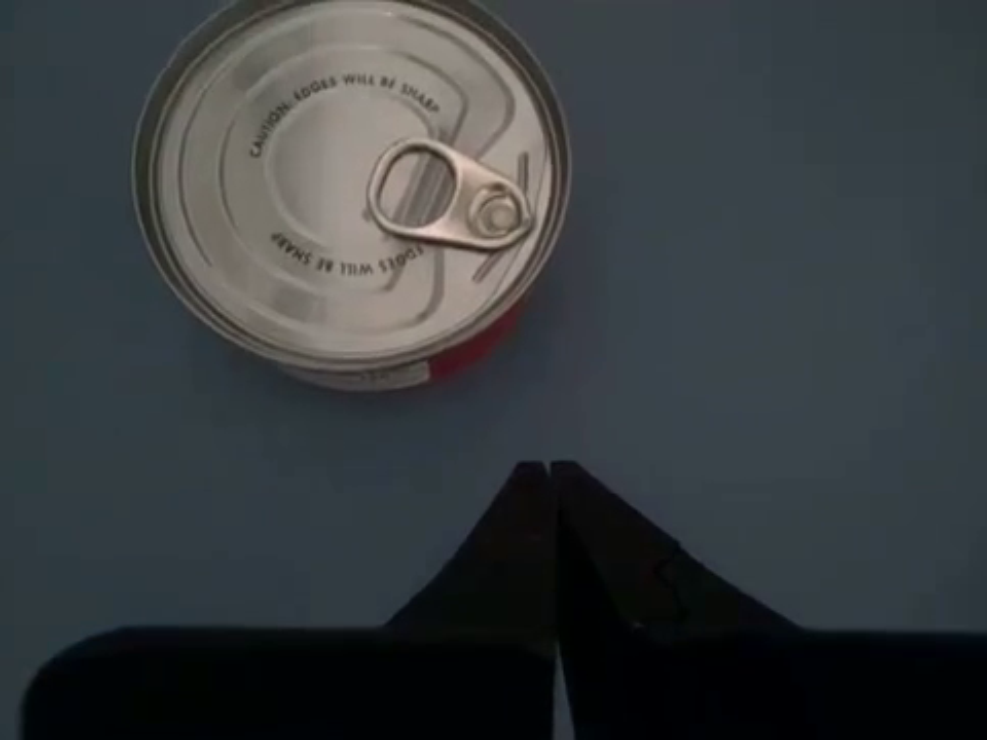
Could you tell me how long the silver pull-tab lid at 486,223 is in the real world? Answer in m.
That's around 0.032 m.
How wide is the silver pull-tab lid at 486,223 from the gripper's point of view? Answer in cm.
1.9 cm wide.
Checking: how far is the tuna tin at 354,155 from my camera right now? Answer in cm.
The camera is 13.4 cm from the tuna tin at 354,155.
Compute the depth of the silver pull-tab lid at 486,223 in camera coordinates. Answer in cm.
Its depth is about 13.1 cm.
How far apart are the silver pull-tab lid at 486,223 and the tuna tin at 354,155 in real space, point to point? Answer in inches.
About 1.2 in.
